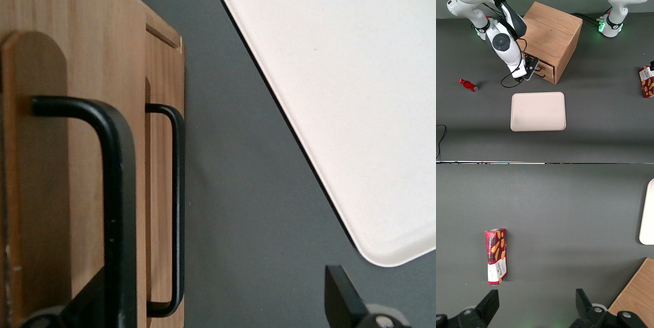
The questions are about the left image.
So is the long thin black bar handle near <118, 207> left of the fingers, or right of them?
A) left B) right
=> A) left
